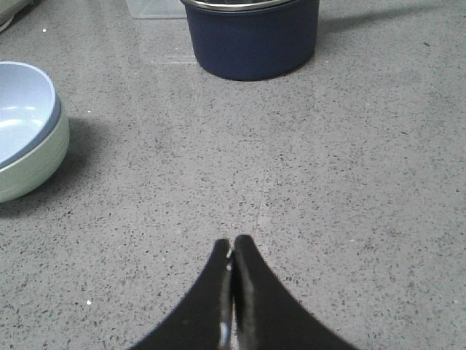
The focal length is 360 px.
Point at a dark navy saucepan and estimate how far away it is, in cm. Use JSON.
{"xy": [245, 39], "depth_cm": 38.9}
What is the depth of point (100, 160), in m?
0.357
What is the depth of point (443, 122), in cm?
34.4
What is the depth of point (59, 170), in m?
0.354
